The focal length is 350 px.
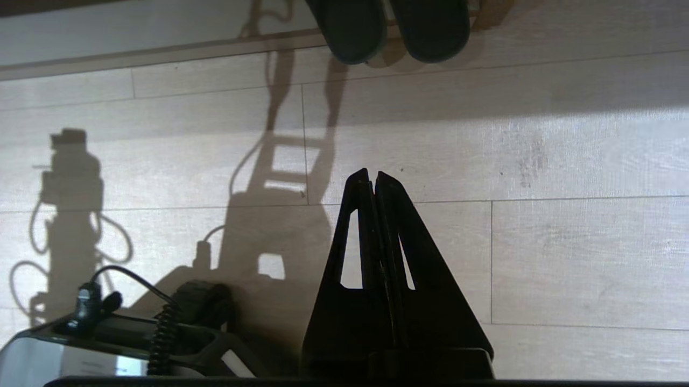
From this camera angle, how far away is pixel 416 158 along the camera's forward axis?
0.544m

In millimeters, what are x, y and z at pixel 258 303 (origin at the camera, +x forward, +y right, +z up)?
(617, -158, -194)

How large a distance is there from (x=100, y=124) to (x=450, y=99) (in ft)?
2.045

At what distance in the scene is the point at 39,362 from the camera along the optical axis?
1.290 ft

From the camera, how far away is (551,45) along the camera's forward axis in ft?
1.621

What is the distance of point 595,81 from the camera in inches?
19.26

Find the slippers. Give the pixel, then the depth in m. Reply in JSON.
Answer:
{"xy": [436, 30], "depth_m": 0.415}

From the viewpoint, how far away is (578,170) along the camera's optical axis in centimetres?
50.4

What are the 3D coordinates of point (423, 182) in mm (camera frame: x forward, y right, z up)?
(546, 121, 20)

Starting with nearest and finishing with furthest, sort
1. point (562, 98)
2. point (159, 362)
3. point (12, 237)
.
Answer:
point (159, 362), point (562, 98), point (12, 237)

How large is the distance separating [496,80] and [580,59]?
116 mm

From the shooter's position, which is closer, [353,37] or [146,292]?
[353,37]

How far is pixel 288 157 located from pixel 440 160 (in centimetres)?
24.7

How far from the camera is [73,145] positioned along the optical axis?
65.0 cm

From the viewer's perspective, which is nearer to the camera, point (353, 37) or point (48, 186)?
point (353, 37)

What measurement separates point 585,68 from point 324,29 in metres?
0.374

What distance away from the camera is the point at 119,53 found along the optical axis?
1.766 feet

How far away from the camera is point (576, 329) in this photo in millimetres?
525
